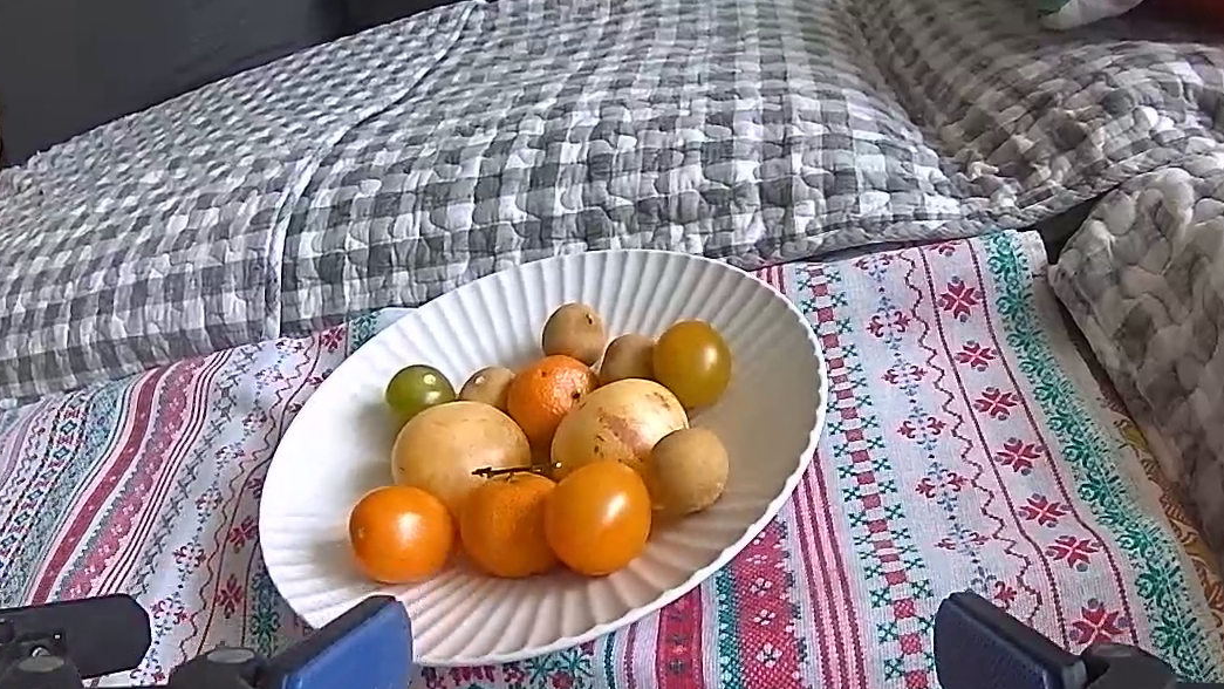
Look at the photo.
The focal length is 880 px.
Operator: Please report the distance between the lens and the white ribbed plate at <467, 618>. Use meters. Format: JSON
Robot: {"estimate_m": 0.257}
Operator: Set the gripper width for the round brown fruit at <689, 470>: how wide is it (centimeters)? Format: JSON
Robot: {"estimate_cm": 2.4}
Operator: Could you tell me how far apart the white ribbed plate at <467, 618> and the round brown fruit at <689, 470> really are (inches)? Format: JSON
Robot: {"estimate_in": 3.2}
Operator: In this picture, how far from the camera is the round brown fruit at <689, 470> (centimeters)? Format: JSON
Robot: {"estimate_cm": 26.4}
